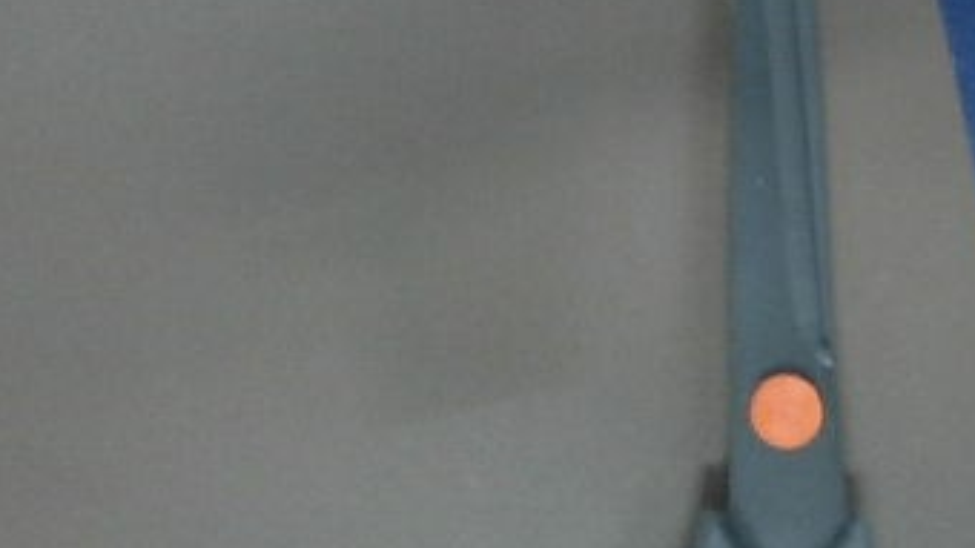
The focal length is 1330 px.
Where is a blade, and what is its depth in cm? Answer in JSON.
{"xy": [787, 492], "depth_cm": 18.4}
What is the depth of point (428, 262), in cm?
18.5
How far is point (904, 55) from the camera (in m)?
0.185
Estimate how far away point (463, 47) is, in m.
0.183
